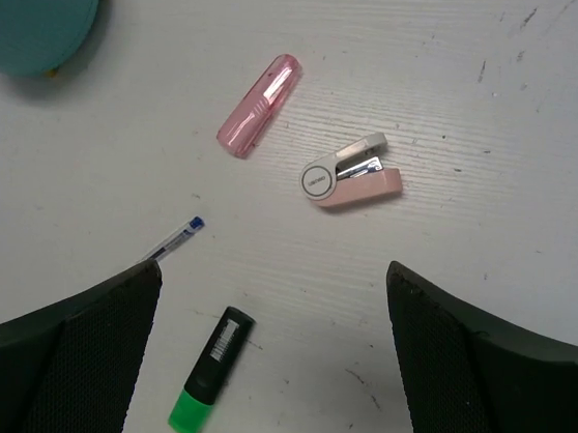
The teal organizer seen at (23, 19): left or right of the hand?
left
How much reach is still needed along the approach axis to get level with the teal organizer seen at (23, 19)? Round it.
23 centimetres
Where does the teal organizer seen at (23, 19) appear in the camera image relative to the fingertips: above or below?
above
